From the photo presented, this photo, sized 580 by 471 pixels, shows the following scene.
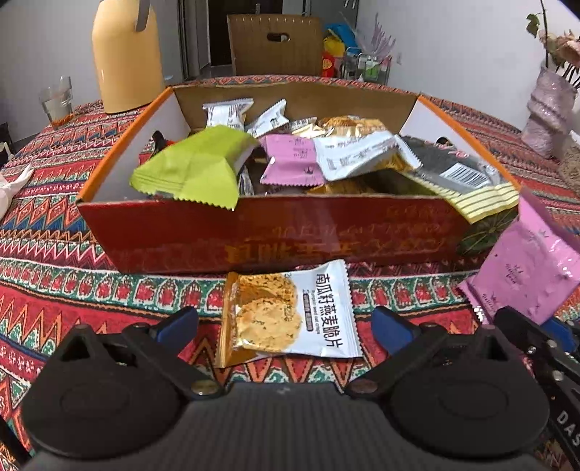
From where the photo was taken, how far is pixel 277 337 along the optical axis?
0.458 ft

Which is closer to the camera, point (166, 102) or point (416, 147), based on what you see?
point (416, 147)

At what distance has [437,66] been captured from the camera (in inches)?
40.70

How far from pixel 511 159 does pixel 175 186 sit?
0.567 metres

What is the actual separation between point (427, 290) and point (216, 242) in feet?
0.496

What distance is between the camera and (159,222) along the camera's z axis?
5.33 inches

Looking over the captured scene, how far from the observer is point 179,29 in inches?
90.68

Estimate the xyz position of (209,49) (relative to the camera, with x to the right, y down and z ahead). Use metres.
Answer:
(-1.275, -3.215, 3.564)

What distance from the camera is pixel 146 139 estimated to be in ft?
0.689

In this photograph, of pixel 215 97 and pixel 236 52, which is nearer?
pixel 215 97

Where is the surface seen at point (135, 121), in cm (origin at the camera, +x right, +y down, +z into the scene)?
(-13.1, -10.5, 19.4)

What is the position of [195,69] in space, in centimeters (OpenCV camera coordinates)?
(-129.4, -249.2, 317.8)

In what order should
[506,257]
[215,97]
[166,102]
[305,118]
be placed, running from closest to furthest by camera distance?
[506,257] → [166,102] → [215,97] → [305,118]

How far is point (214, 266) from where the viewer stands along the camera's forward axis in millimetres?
172

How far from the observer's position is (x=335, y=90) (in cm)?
29.2

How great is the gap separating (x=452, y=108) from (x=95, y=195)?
723 millimetres

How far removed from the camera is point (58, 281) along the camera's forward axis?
164 mm

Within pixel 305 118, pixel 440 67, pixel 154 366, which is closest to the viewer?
pixel 154 366

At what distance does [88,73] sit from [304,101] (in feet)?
9.791

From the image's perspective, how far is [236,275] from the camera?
16.5cm

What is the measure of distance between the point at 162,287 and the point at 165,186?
0.261 feet

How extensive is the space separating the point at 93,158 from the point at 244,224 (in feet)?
1.003

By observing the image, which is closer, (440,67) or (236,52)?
(236,52)
